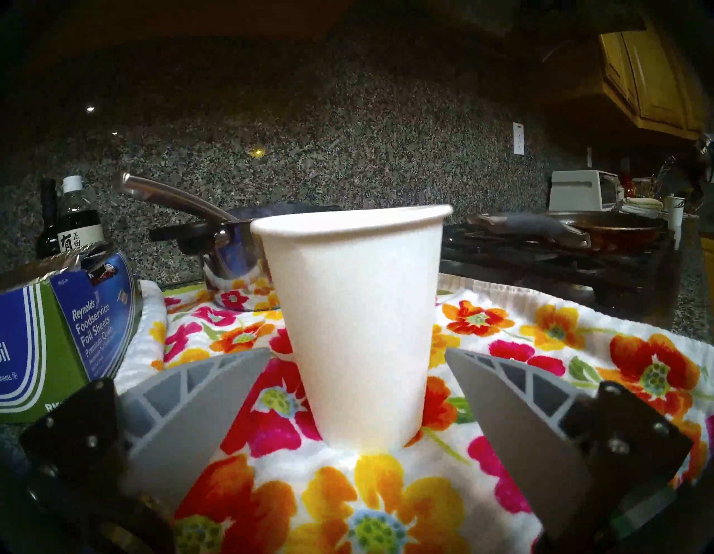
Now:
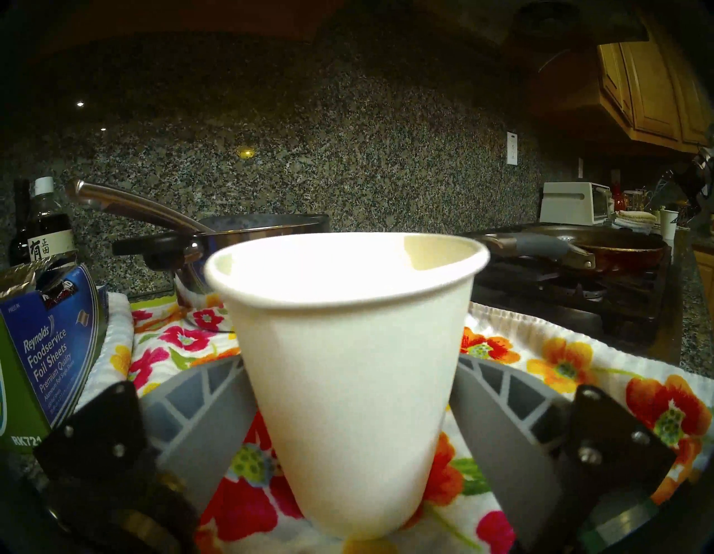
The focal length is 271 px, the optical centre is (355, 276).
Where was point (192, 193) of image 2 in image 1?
[212, 190]
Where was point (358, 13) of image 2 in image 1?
[363, 13]
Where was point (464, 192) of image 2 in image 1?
[471, 183]
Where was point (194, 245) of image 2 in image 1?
[222, 232]
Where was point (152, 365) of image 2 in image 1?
[188, 336]
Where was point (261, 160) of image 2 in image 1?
[276, 157]
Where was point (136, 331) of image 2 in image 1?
[169, 312]
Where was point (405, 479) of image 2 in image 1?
[403, 392]
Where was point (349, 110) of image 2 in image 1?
[357, 107]
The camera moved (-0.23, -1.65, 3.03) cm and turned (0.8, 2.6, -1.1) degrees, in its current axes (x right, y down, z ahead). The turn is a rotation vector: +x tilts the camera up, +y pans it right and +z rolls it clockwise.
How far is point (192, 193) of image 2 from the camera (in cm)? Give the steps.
Match in image 1: (212, 190)
Lens distortion: too large to triangulate
Depth ≈ 43.7 cm
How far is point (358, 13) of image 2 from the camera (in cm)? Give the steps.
Match in image 1: (363, 13)
Lens distortion: too large to triangulate
Depth ≈ 51.4 cm
